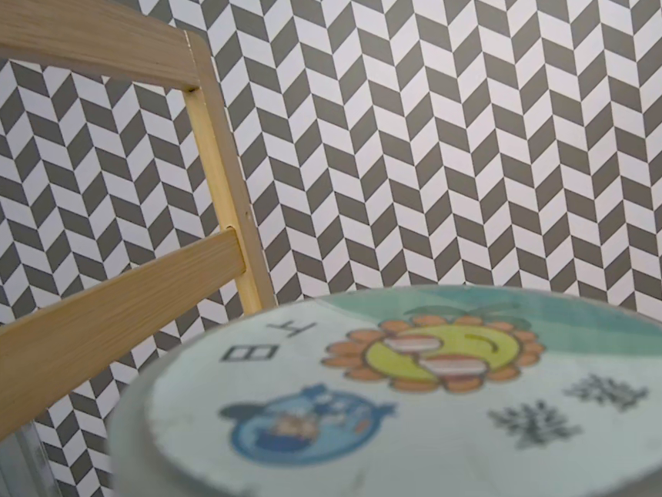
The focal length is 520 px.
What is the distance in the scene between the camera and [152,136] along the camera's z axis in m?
0.509

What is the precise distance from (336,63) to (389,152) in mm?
88

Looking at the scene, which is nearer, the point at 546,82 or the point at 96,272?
the point at 546,82

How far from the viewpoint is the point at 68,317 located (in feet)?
0.463

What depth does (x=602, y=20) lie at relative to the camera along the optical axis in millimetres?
407

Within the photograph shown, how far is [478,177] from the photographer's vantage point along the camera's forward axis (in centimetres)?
45.5

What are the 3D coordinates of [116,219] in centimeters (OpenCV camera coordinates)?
(-20.1, -2.6, 53.5)

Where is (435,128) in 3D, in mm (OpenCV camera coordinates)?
(98, -101, 454)

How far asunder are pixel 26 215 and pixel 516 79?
48.0 cm

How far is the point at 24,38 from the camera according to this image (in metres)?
0.147

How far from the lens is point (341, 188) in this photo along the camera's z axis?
1.584 ft

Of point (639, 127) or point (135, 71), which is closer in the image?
point (135, 71)

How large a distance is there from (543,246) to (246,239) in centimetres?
31.3

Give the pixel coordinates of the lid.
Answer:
(425, 429)

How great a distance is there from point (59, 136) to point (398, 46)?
32.9cm

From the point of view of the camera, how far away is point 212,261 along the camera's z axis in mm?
223

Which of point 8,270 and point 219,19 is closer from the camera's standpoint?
point 219,19

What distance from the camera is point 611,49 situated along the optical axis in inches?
16.16
